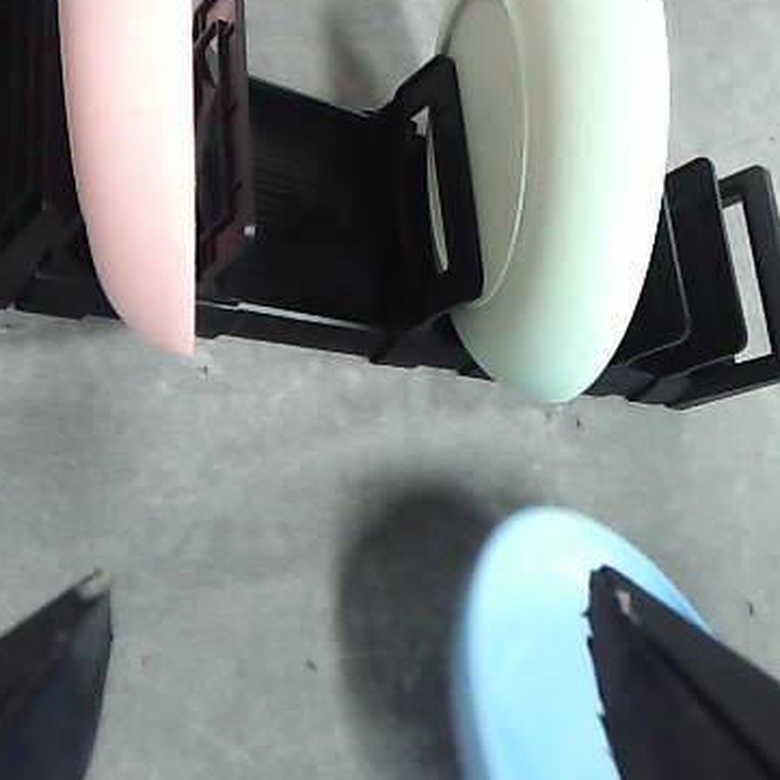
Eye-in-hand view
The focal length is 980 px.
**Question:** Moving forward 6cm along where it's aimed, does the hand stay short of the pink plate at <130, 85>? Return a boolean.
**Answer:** True

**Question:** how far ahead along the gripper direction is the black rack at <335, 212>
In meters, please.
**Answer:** The black rack at <335, 212>: 0.329m.

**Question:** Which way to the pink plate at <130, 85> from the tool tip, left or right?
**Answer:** Left, no doubt.

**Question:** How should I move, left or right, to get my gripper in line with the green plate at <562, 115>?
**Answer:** Right, judging by the image.

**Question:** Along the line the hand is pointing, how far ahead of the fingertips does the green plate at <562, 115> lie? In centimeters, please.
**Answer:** The green plate at <562, 115>: 20.7cm.

